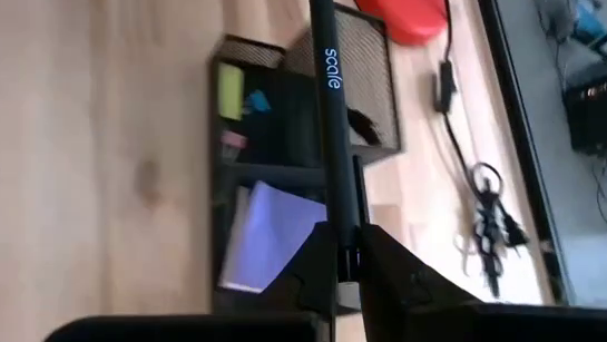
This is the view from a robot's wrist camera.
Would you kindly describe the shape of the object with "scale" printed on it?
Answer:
It is long, thin and straight, like a rod.
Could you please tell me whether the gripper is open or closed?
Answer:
The gripper is closed around a black pen.
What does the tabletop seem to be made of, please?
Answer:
Light-coloured wood
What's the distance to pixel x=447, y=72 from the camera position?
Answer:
420 millimetres
